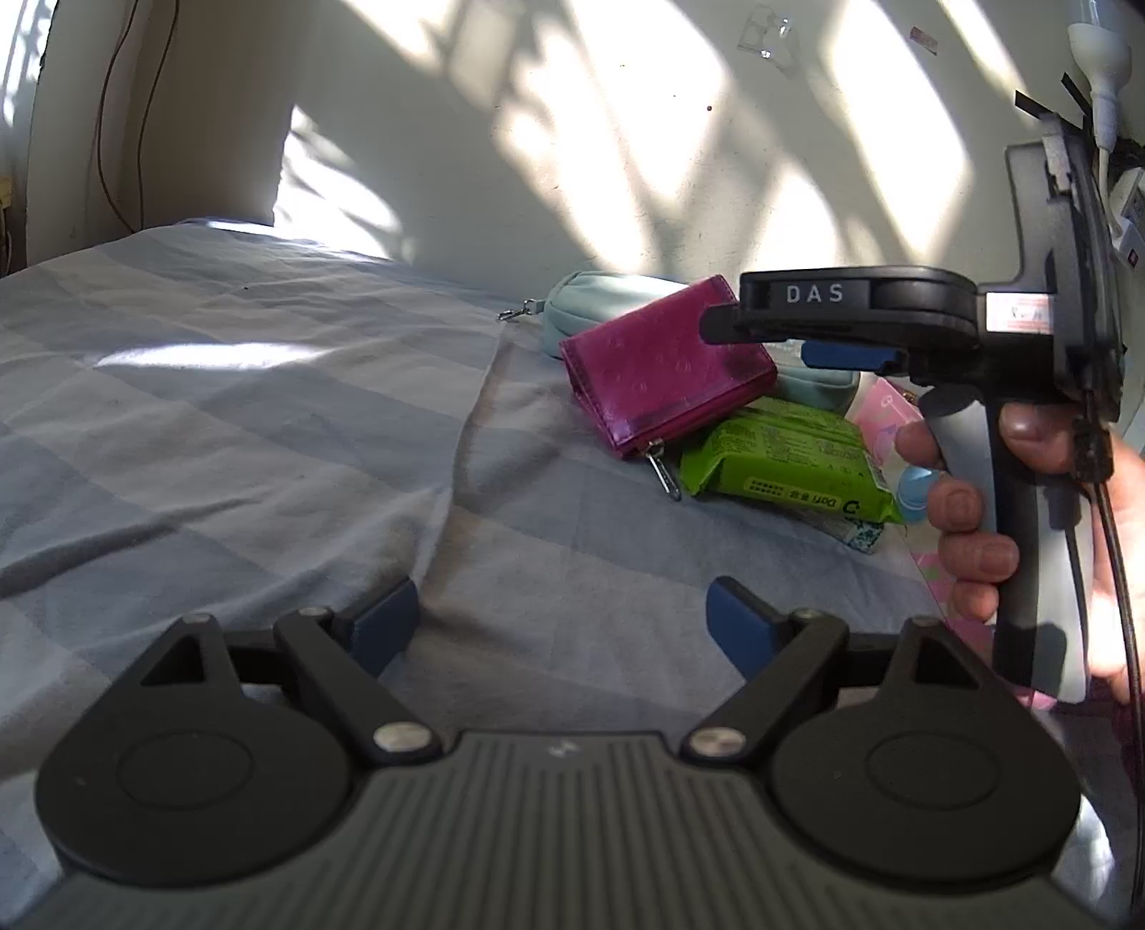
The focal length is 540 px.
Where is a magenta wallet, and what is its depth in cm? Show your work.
Location: (665, 366)
Edge pixels: (642, 306), (697, 429)
Span in pixels = √((697 − 642)² + (429 − 306)²) = 135 px
True span ≈ 7.0 cm
Distance = focal length × true span ÷ span in pixels = 540 × 7.0 ÷ 135 = 28.0 cm
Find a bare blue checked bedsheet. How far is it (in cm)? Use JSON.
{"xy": [250, 400], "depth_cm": 21.0}
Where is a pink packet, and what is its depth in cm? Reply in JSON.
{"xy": [884, 415], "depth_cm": 37.7}
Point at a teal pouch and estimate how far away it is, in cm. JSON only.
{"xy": [593, 301], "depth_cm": 34.9}
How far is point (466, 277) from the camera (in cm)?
45.6
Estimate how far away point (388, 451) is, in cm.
21.4
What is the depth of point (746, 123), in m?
0.355
